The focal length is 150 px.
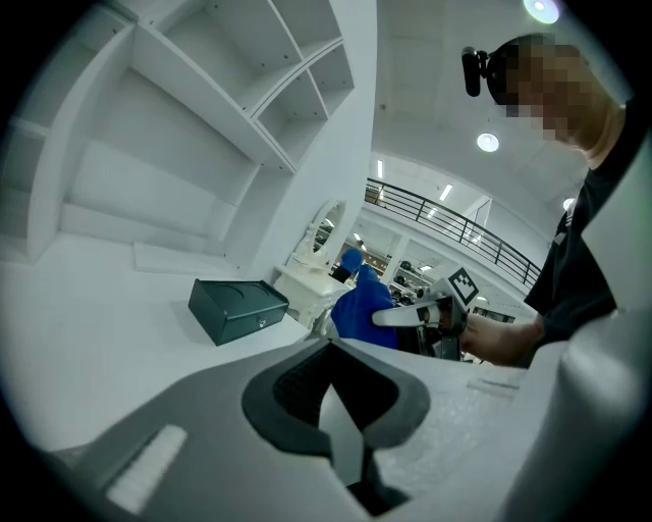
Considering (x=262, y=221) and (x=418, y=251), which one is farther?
(x=418, y=251)

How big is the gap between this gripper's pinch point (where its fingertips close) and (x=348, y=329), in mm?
134

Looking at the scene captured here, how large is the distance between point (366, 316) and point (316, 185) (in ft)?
3.743

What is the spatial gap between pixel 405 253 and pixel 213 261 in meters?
4.219

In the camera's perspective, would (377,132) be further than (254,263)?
Yes

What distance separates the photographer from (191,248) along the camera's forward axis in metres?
0.537

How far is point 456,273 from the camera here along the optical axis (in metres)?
0.212

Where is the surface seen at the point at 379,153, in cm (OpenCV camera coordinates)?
(160.8, -341.1, 400.3)

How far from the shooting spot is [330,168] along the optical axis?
1.159 meters

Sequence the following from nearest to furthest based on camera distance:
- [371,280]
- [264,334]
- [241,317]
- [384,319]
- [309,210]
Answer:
[384,319]
[371,280]
[241,317]
[264,334]
[309,210]

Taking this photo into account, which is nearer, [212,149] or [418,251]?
[212,149]

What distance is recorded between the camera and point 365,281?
240 millimetres

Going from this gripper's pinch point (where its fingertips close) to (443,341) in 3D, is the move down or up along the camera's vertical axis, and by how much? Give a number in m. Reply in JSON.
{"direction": "down", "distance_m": 0.067}

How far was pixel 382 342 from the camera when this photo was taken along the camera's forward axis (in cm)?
20.1

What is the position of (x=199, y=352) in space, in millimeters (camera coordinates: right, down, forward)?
(-248, 172, 220)

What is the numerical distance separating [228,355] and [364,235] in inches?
188.70

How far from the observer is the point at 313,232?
135.0 cm

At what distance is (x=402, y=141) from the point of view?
3315mm

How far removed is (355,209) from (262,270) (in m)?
1.641

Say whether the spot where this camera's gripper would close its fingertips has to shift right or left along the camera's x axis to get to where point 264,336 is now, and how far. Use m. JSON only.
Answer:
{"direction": "left", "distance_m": 0.175}

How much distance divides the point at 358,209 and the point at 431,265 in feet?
9.402

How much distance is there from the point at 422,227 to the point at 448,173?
2.073m

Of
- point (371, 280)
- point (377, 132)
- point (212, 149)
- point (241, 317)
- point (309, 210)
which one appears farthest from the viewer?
point (377, 132)

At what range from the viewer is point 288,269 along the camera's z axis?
1.232 m

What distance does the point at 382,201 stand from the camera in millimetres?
3864

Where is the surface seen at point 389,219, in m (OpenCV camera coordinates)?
(1.600, -1.133, 3.697)

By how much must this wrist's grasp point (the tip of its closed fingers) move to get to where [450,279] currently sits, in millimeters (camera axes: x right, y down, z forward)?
(190, -28, 96)
